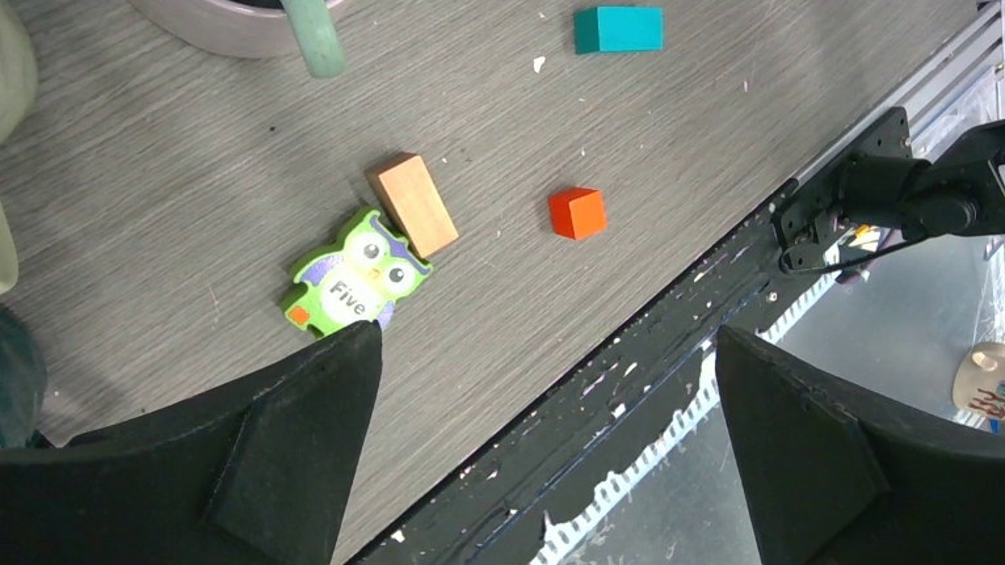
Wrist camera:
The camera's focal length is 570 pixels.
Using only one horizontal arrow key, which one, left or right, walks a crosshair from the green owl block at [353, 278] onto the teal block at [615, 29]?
right

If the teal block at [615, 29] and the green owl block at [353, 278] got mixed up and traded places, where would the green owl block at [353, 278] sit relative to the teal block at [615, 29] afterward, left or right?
right

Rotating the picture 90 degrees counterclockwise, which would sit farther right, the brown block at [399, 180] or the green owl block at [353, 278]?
the green owl block

